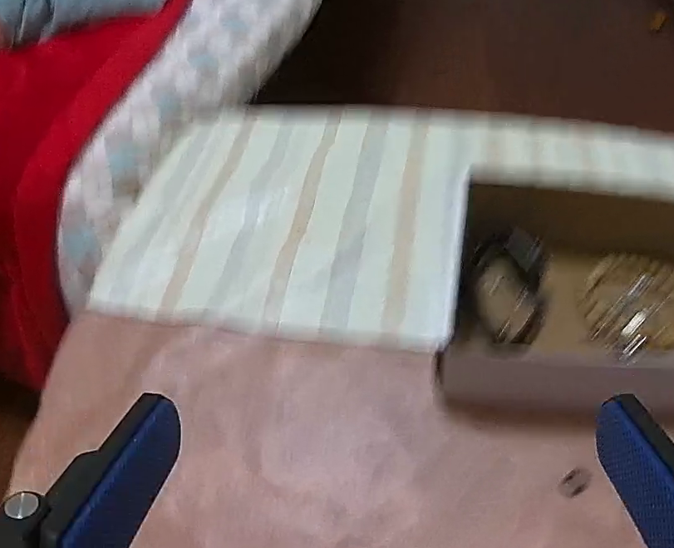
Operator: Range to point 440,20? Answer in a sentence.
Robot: The camera depth at point 440,20 is 142.5 cm.
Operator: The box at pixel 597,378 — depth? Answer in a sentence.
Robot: In this image, the depth of the box at pixel 597,378 is roughly 22.9 cm.
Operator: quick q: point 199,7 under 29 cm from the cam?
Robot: Nope.
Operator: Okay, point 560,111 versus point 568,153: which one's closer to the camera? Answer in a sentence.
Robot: For point 560,111 versus point 568,153, closer to the camera is point 568,153.
